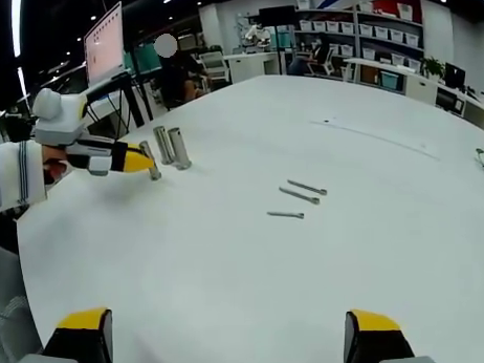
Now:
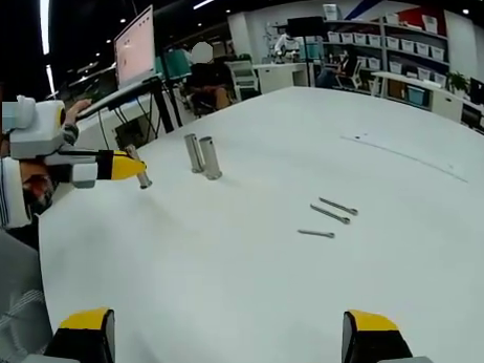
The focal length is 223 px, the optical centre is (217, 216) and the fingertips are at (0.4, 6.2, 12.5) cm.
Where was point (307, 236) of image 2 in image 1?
[276, 217]
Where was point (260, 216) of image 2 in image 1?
[229, 202]
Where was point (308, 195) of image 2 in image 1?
[277, 179]
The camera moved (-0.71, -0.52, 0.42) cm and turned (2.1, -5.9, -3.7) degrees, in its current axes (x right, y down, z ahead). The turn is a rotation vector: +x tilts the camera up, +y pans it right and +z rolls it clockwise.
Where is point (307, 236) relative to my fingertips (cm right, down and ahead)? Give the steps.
Same point in image 1: (276, 217)
Lens distortion: small
With the camera's turn undone = (276, 217) rotated by (-2.1, 5.9, 3.7) degrees = (301, 230)
Disparity in x = 301 - 307 = -6 px, too small to triangulate
Depth by eye ~ 21.8 cm
Right of the camera ~ 9.4 cm
Down from the camera ~ 2.1 cm
From the fingertips = (right, down, depth) - fingertips = (9.4, 2.1, 21.8) - (0.4, 6.2, 12.5) = (9.0, -4.1, 9.3) cm
Would closing now pinch that exact spot? no
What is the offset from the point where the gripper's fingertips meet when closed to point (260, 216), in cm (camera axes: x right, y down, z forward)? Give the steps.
Same point in image 1: (229, 202)
Lens distortion: small
With the camera's turn undone = (229, 202) rotated by (-2.1, 5.9, 3.7) degrees = (253, 212)
Disparity in x = 253 - 260 = -7 px, too small to triangulate
Depth by eye ~ 25.7 cm
Right of the camera ~ 5.1 cm
Down from the camera ~ 0.1 cm
From the fingertips = (right, down, depth) - fingertips = (5.1, 0.1, 25.7) - (0.4, 6.2, 12.5) = (4.7, -6.1, 13.2) cm
Would closing now pinch that exact spot? no
